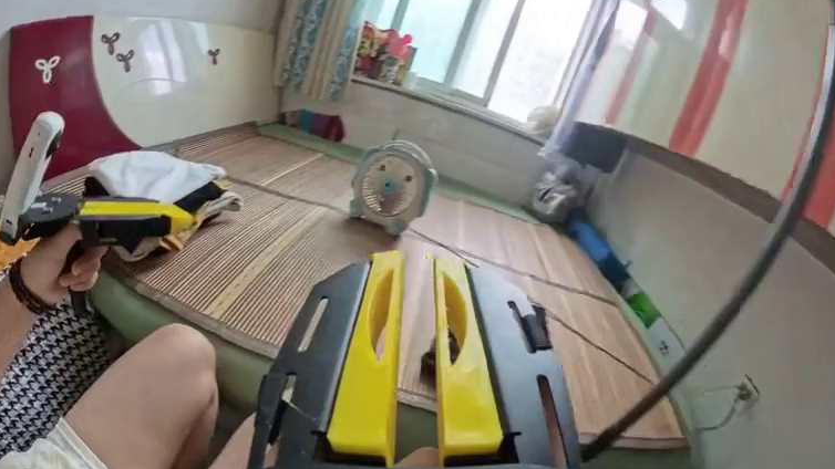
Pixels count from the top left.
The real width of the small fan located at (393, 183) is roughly 31 cm.
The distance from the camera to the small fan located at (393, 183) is 121 cm.
